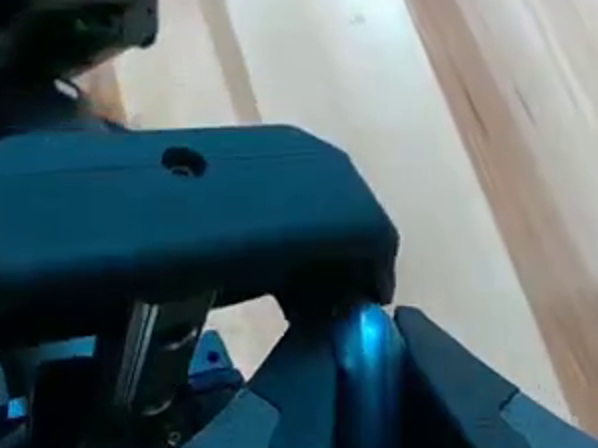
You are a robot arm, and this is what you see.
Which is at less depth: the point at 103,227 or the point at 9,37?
The point at 103,227.
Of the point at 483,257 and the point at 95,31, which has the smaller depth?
The point at 95,31.
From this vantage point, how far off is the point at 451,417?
0.067 m.
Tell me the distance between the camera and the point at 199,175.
0.098 m.
